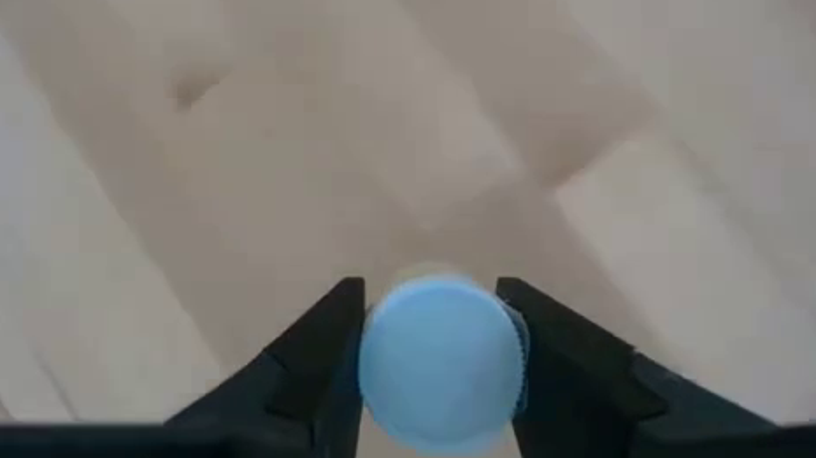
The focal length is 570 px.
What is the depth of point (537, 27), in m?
0.208
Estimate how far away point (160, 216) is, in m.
0.235
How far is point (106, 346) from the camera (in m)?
0.239
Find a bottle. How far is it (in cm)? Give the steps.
Position in the image: (437, 365)
Endpoints: (437, 455), (449, 273)
Size in the image = √((449 − 437)² + (455 − 273)²) = 182 px
True size ≈ 2.9 cm
Depth = focal length × true size ÷ size in the image = 570 × 2.9 ÷ 182 = 9.1 cm
